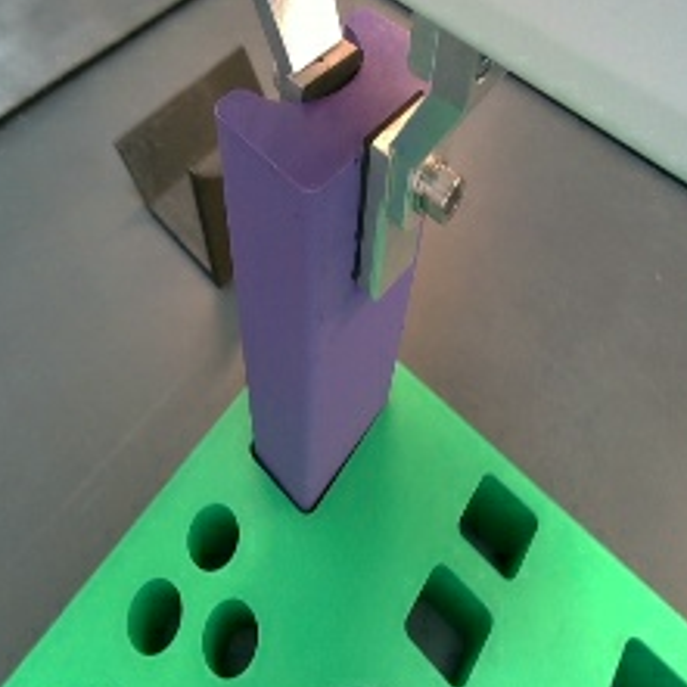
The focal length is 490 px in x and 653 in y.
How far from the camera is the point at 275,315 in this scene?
0.485ft

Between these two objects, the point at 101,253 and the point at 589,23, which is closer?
the point at 589,23

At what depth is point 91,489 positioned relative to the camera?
262 millimetres

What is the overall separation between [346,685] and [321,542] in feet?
0.137

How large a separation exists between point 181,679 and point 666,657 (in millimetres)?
187

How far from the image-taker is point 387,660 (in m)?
0.189

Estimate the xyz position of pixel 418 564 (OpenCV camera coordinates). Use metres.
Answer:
(0.031, 0.069, 0.205)

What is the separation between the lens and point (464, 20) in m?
0.073

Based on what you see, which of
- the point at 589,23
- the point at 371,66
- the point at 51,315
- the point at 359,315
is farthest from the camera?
the point at 51,315

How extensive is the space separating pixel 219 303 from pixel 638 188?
320 millimetres

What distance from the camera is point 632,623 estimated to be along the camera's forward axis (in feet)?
0.653

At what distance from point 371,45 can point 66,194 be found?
12.12 inches

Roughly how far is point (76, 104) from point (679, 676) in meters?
0.483

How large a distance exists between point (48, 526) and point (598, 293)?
0.353 meters

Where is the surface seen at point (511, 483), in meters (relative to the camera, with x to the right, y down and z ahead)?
(0.075, 0.047, 0.221)

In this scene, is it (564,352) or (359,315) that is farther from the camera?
(564,352)

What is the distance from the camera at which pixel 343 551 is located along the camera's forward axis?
0.205 meters

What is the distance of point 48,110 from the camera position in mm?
397

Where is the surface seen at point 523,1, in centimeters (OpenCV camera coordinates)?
(2.4, -3.5, 6.6)

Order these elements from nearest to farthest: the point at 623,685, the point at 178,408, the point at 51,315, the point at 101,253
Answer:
the point at 623,685 → the point at 178,408 → the point at 51,315 → the point at 101,253

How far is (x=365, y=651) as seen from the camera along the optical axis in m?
0.190

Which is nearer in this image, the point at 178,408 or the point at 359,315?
the point at 359,315

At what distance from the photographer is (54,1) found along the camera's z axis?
1.315 feet
